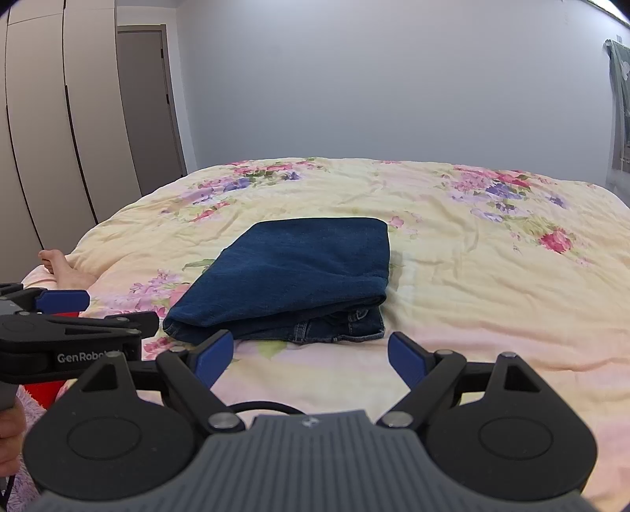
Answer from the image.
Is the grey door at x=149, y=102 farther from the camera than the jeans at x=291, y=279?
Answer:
yes
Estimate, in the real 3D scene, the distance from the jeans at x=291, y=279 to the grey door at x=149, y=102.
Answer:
2.83 meters
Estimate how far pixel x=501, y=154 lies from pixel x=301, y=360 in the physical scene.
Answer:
2.05 meters
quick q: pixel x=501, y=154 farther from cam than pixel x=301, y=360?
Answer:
yes
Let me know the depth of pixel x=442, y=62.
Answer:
1.50 meters
